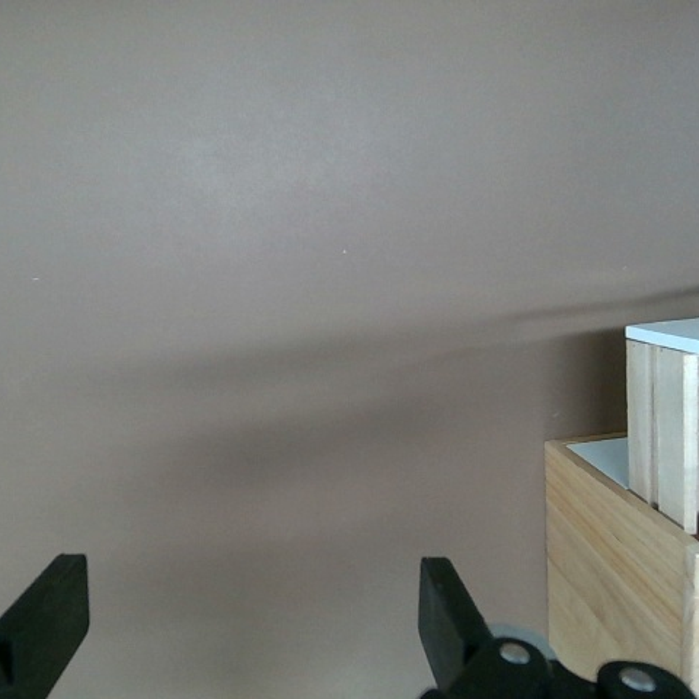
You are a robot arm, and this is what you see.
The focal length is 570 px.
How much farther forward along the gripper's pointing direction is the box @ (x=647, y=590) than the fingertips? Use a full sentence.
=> The approach depth from the fingertips to the box @ (x=647, y=590) is about 22.7 cm.
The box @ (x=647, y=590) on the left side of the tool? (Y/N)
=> N
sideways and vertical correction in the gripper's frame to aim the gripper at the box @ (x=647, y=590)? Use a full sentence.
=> To center the box @ (x=647, y=590) on the tool axis, the gripper moves 26.5 cm right and 12.6 cm down.
